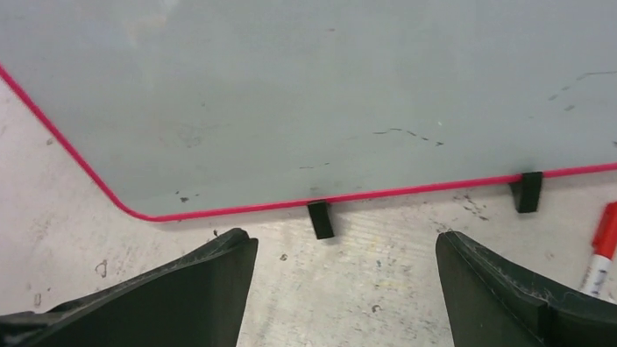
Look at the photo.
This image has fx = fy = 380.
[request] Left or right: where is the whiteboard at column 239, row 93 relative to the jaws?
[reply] Left
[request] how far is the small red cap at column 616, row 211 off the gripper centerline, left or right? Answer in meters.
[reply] Right by 0.178 metres
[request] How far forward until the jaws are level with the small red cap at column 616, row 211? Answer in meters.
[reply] 0.066 metres
